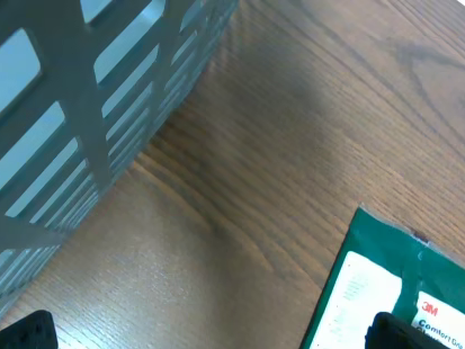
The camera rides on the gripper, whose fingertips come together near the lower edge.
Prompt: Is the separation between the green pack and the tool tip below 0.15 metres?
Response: nope

